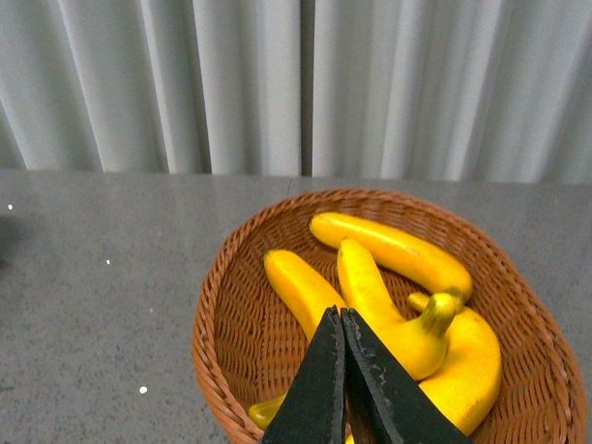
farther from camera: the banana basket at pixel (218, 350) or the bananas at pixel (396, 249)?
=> bananas
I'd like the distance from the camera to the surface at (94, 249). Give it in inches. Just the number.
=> 18.1
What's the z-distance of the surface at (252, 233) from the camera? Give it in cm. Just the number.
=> 38.5
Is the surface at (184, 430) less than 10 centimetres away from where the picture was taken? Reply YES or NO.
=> NO
